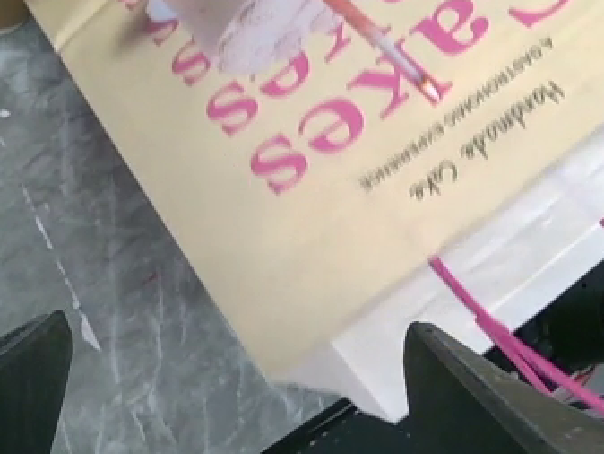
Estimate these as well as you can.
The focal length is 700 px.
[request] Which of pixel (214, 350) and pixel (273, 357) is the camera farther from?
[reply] Pixel (214, 350).
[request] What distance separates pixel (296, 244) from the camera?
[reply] 23.6 cm.
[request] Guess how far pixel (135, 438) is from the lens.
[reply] 40.1 cm.
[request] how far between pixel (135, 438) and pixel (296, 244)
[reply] 22.4 cm.
